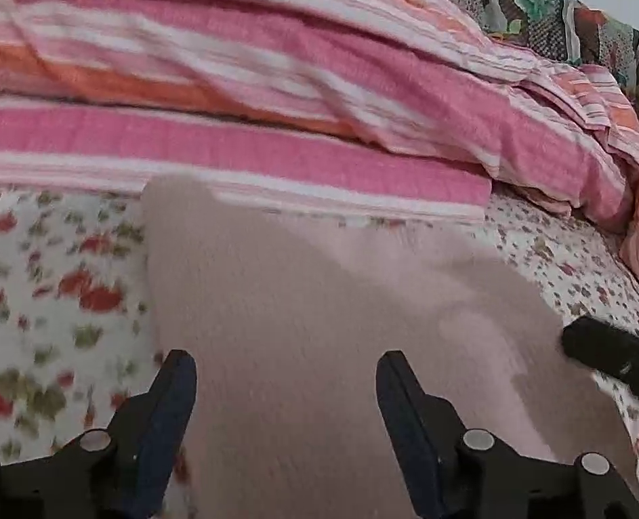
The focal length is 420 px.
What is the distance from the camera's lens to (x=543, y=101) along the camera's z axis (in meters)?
0.441

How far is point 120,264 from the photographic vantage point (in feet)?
0.756

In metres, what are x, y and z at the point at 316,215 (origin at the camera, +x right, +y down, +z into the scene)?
(-0.002, -0.035, 0.338)

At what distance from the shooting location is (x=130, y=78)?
29.9 centimetres

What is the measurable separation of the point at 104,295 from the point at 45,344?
1.87 inches

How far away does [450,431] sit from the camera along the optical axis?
0.275 feet

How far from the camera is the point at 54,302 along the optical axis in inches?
7.54

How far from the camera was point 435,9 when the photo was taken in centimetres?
38.2

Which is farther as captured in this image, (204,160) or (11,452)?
(204,160)

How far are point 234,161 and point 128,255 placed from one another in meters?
0.132

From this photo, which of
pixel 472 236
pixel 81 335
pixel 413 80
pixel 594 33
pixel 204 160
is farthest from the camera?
pixel 594 33

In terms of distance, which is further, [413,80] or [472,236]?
[472,236]

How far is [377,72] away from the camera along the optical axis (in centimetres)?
35.3

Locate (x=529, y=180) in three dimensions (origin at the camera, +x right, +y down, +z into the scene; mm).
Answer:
(258, -95, 458)

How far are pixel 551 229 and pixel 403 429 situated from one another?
0.499m

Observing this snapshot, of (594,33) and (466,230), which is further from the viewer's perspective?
(594,33)

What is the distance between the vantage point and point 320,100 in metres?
0.360

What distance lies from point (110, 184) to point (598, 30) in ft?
2.271

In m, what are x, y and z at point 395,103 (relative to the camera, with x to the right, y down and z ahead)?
(0.074, -0.148, 0.374)

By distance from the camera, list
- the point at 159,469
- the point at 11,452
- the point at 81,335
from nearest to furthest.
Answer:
1. the point at 159,469
2. the point at 11,452
3. the point at 81,335

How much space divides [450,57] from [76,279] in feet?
1.234

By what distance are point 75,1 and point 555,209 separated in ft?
2.007

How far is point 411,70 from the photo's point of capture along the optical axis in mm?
354
